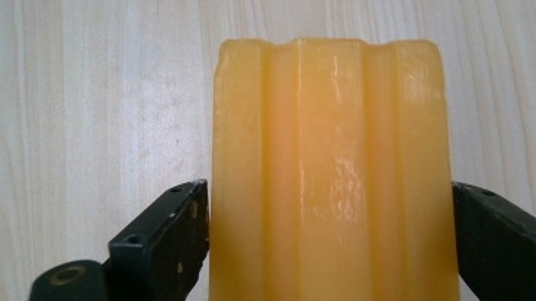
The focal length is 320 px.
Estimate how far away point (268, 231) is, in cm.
8.2
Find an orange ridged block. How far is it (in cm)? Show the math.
Pixel: (334, 259)
Opposite edges: (212, 194), (451, 194)
Apparent span = 451 - 212 = 239 px
Actual span: about 6.4 cm
Depth = focal length * actual span / apparent span = 320 * 6.4 / 239 = 8.6 cm
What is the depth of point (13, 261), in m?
0.171
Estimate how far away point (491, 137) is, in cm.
18.0
